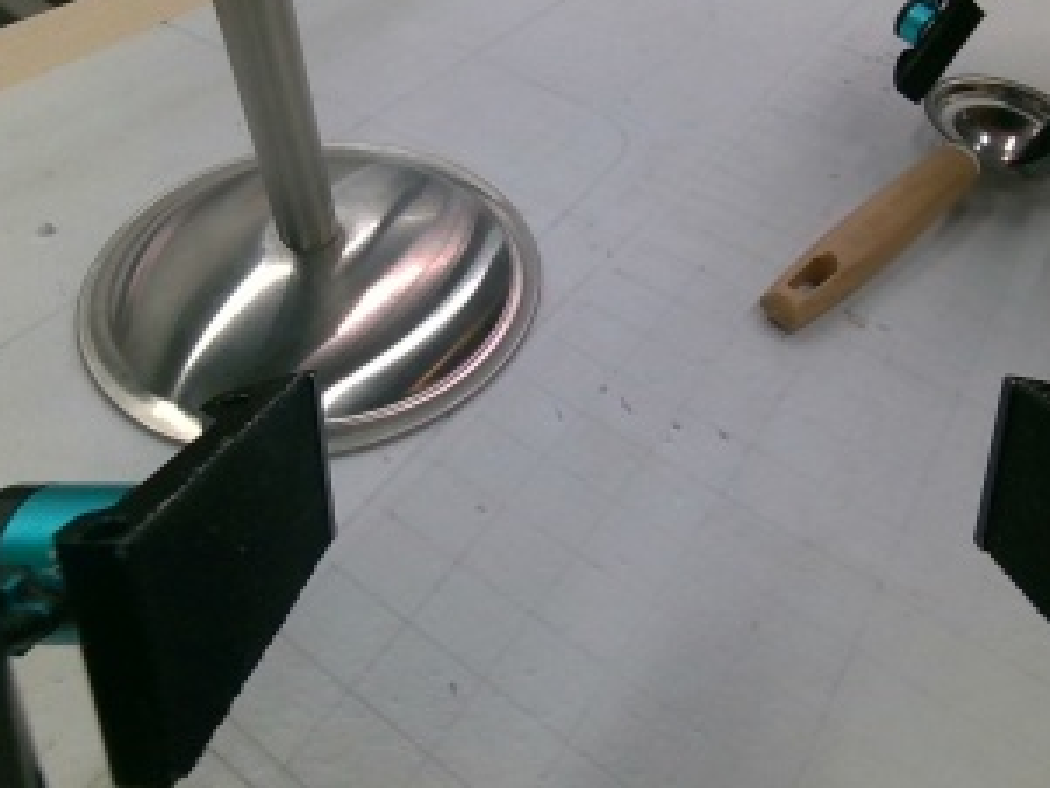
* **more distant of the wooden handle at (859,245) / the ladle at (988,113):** ladle
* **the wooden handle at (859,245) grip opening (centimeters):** 2
